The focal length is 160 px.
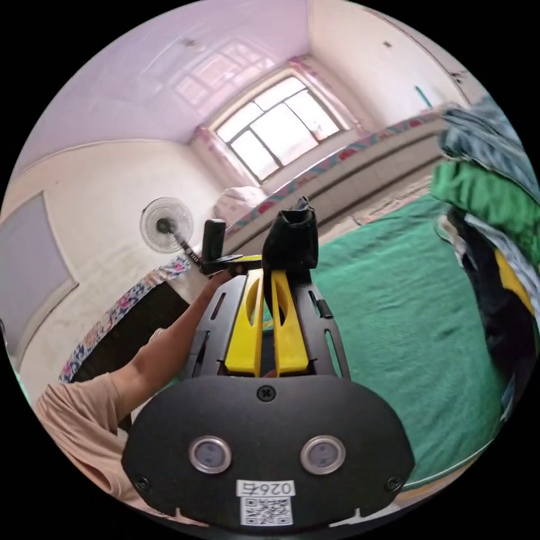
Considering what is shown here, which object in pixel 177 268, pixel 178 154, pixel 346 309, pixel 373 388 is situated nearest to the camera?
pixel 373 388

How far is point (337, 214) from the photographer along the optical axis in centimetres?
148.4

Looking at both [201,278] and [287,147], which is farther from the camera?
[287,147]

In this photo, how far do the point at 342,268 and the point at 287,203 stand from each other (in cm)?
118.3

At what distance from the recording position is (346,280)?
20.37 inches

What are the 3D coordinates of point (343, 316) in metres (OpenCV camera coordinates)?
(0.198, 0.120, 0.415)

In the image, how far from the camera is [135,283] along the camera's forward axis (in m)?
1.400

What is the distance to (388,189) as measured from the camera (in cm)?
124.1

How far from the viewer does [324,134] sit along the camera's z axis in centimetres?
295.0

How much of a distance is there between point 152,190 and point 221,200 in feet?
4.512

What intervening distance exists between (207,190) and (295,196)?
2.747 meters

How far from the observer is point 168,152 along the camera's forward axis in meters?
2.603

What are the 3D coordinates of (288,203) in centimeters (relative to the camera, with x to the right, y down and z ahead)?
(15.6, -71.8, 153.4)

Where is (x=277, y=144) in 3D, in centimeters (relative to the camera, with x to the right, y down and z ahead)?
(11.7, -328.6, 325.8)

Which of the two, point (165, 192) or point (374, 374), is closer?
point (374, 374)

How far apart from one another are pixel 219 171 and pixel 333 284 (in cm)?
440.3

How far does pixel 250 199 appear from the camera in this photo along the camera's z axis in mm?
2969

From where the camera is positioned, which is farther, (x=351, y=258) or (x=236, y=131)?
(x=236, y=131)

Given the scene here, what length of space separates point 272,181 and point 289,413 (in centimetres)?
432.4

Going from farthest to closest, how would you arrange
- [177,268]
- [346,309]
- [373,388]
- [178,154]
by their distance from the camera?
1. [178,154]
2. [177,268]
3. [346,309]
4. [373,388]

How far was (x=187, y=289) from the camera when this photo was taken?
1.841 m

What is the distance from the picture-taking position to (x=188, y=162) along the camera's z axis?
3.027m

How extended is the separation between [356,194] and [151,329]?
2.458 m
